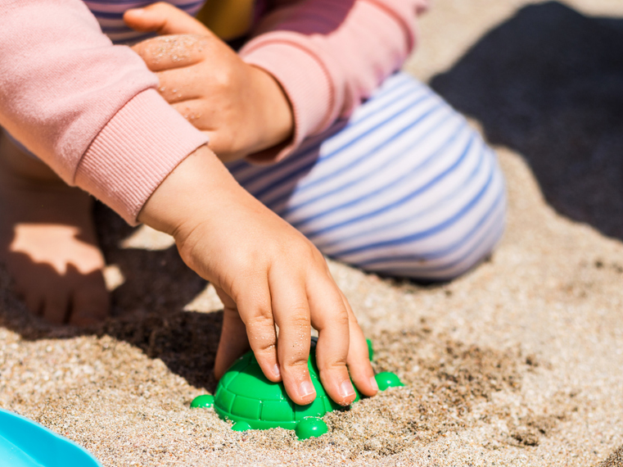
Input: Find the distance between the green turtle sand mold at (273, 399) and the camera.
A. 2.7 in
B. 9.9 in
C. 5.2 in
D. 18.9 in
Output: D. 18.9 in
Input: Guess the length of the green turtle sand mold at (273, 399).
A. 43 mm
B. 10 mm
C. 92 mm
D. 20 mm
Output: C. 92 mm
